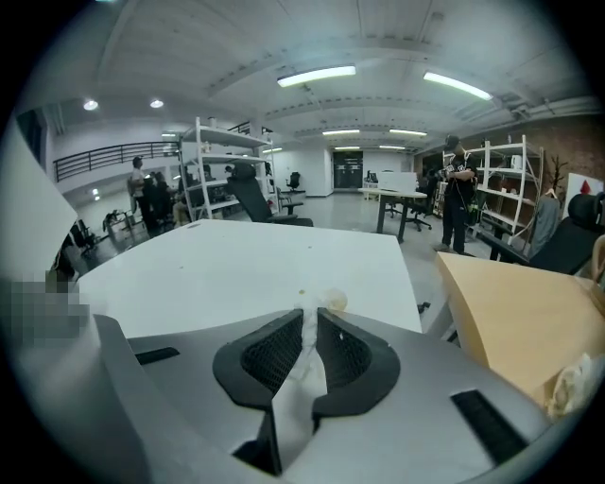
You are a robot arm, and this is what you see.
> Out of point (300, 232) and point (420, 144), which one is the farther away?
point (420, 144)
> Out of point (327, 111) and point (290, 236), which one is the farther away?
point (327, 111)
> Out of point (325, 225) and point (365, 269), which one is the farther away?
point (325, 225)
